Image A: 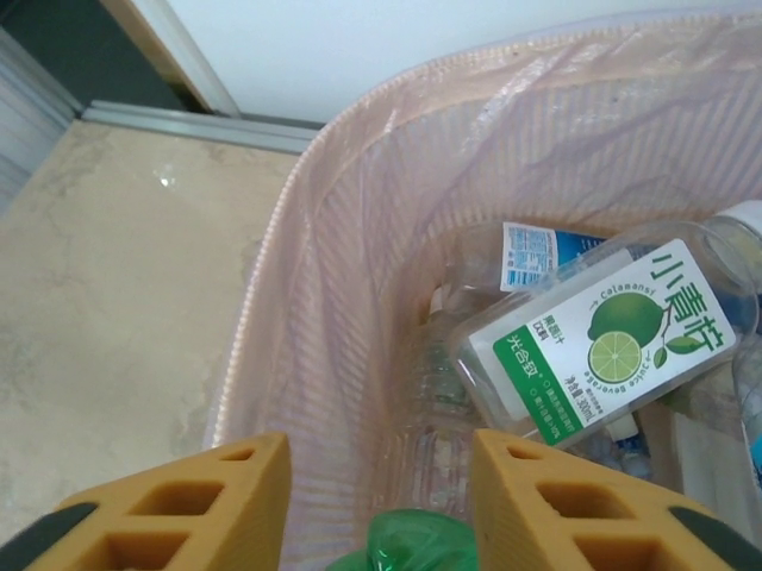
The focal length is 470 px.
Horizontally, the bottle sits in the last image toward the right.
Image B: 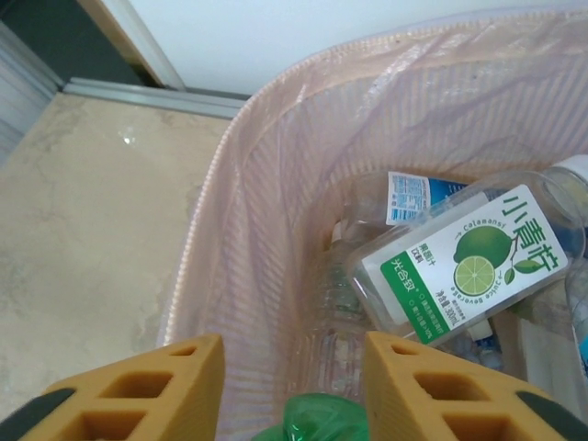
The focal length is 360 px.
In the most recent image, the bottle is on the right.
